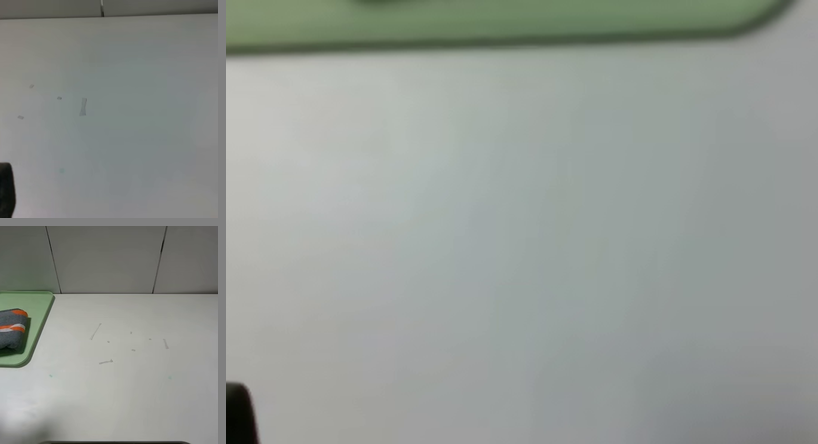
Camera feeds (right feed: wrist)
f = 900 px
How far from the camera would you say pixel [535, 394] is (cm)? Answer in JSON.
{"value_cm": 34.8}
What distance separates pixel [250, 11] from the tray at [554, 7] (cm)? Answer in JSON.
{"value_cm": 11.8}
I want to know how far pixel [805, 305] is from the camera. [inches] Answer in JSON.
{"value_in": 13.3}
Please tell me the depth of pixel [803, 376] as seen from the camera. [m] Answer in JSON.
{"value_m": 0.337}
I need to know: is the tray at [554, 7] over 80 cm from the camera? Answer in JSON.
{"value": false}
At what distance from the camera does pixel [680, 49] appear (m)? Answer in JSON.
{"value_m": 0.342}
